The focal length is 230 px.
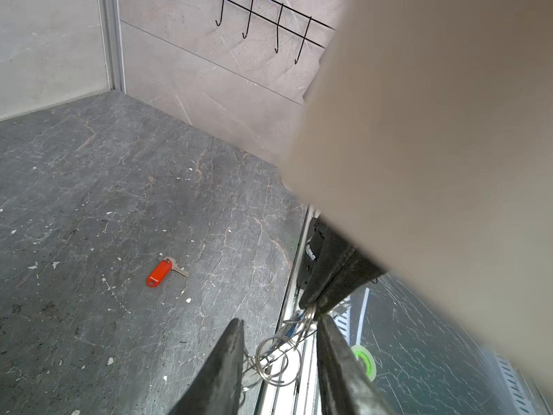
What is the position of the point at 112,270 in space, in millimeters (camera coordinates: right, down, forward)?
(-263, 93, 383)

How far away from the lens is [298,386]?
1.171ft

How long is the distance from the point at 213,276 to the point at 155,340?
0.12 m

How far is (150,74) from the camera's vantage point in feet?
2.45

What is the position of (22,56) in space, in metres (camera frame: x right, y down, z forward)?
(-0.581, -0.323, 0.526)

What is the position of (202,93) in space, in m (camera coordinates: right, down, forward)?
(-0.237, -0.344, 0.739)

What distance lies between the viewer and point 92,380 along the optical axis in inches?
11.58

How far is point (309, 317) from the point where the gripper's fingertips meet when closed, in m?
0.02

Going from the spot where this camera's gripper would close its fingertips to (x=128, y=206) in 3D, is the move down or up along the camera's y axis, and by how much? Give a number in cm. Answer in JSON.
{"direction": "up", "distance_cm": 4.9}

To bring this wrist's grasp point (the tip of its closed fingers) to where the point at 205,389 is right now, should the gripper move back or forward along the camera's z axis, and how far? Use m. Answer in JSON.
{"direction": "back", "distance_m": 0.031}

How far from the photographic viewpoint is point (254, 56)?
0.63 metres

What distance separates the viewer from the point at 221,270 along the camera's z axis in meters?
0.44

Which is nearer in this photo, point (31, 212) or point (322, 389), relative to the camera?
point (322, 389)

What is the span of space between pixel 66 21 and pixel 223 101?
41.4 cm

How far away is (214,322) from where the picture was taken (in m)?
0.38

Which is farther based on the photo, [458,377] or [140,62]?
[140,62]

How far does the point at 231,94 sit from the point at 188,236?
18.04 inches

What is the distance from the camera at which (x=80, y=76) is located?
0.66 m

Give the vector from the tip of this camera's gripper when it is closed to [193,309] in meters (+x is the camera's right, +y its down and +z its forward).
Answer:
(-0.134, 0.105, 0.284)

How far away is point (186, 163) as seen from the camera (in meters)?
0.61

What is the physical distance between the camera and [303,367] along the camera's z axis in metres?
0.38

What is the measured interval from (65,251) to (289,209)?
447mm

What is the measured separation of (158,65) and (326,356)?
891mm

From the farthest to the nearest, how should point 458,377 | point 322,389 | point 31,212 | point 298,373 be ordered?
point 458,377 → point 31,212 → point 298,373 → point 322,389

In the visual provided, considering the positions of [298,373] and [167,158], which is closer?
[298,373]

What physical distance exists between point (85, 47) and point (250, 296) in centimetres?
78.1

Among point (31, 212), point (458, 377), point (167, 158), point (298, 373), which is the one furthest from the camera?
point (167, 158)
